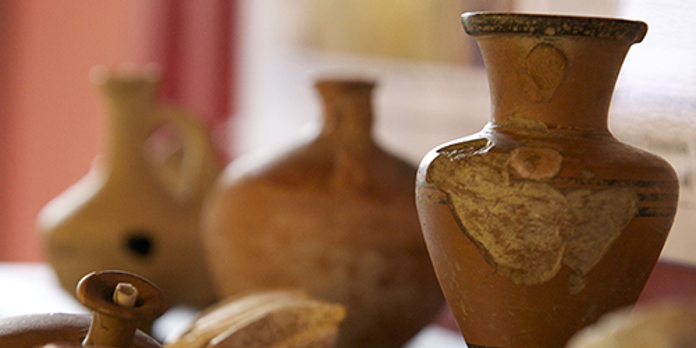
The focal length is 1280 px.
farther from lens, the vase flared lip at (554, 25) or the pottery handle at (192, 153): the pottery handle
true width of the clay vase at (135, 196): 0.144m
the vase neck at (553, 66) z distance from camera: 0.549m
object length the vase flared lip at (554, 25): 0.078m
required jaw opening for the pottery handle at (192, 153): 0.024m
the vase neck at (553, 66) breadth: 0.048m
